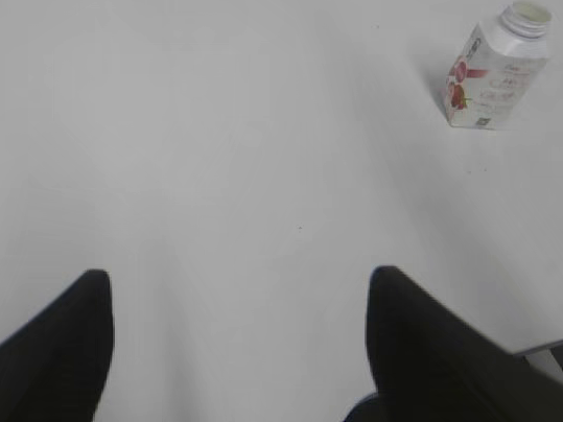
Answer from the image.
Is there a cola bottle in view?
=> no
How far would my fingertips travel in a straight line to get to the bottle? (Unit: inches)
=> 14.2 in
